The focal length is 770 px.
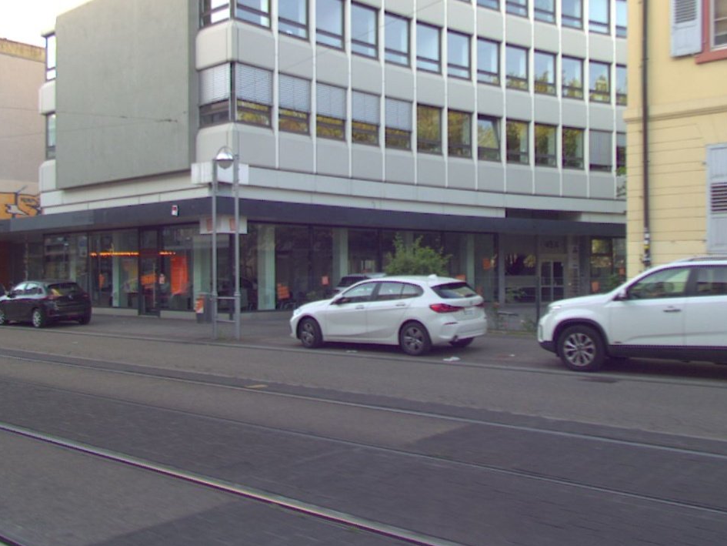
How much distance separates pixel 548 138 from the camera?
35773mm

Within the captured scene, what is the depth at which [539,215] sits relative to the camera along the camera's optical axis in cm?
3713

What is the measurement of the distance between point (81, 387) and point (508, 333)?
1072 cm

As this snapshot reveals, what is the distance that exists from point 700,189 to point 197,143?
1572cm

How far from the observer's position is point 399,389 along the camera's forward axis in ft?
34.1

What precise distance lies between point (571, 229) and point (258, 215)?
16.4 m

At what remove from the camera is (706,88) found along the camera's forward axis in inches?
585

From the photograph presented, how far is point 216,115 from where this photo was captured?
29.9 meters

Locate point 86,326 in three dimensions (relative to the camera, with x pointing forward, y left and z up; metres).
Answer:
(24.10, 8.81, -1.65)

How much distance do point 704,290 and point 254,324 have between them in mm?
14257

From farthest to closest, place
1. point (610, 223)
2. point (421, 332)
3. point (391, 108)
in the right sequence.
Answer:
point (610, 223) → point (391, 108) → point (421, 332)

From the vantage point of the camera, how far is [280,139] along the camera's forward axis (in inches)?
1001

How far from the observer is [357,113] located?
28.3 m

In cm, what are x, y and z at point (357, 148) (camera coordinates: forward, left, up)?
(2819, 24, 446)

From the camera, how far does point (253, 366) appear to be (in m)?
13.2

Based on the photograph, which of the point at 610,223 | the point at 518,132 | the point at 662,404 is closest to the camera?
the point at 662,404

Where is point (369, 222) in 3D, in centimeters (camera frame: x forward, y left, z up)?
(2634, -18, 168)

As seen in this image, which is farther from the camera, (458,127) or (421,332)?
(458,127)

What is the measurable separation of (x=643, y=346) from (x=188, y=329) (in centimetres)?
1373

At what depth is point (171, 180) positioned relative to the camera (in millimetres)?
25924

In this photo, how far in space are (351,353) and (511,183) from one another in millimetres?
20397

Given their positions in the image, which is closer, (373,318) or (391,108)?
(373,318)

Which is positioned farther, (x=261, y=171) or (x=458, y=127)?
(x=458, y=127)
